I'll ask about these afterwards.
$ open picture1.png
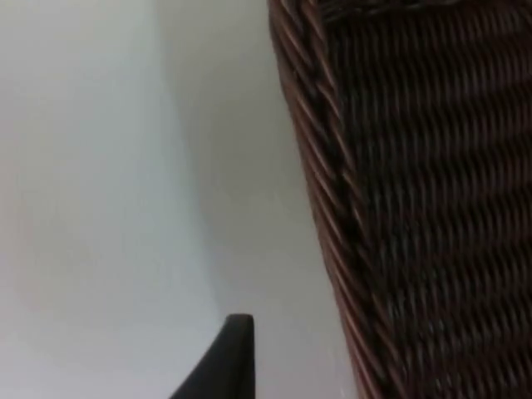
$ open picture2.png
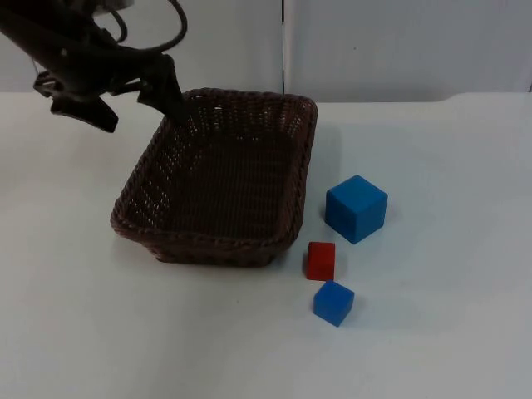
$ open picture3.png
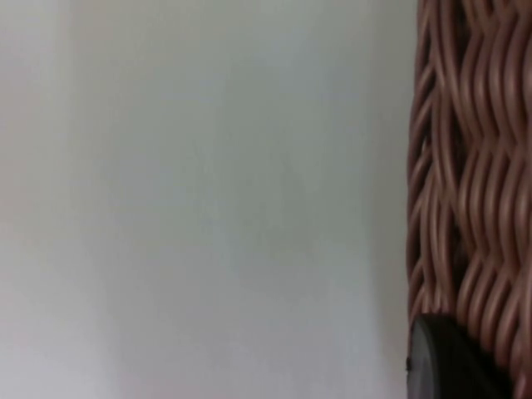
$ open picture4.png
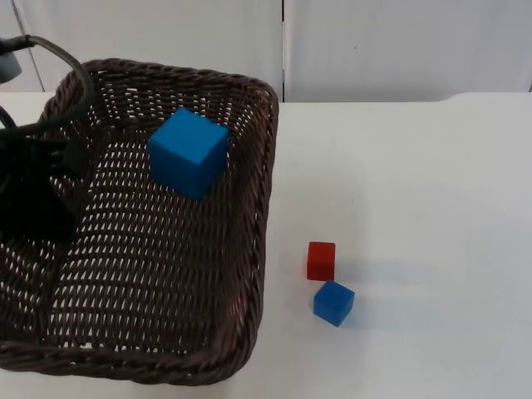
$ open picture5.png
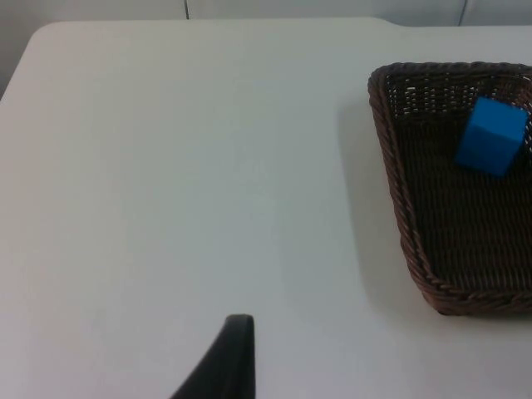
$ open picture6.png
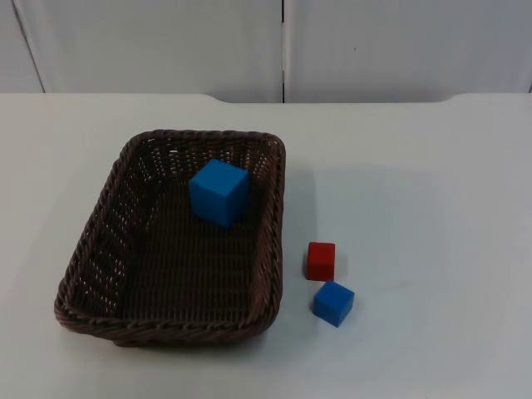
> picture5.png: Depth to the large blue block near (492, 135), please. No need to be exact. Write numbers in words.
Forty-nine centimetres
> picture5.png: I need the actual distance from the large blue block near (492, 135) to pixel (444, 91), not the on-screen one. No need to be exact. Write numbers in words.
Ten centimetres
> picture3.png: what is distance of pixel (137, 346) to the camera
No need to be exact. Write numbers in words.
Twenty-three centimetres
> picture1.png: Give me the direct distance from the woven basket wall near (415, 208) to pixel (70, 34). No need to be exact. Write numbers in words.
Seventeen centimetres
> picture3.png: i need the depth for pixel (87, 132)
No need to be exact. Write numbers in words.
Twenty-three centimetres
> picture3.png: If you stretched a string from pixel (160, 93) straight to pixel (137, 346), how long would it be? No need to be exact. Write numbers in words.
Twelve centimetres
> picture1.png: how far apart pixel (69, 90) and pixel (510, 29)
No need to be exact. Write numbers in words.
Twenty-two centimetres
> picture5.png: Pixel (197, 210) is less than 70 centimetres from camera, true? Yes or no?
Yes
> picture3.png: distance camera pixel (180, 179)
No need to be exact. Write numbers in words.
Twenty-four centimetres
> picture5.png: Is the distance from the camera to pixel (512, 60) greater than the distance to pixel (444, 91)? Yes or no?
Yes
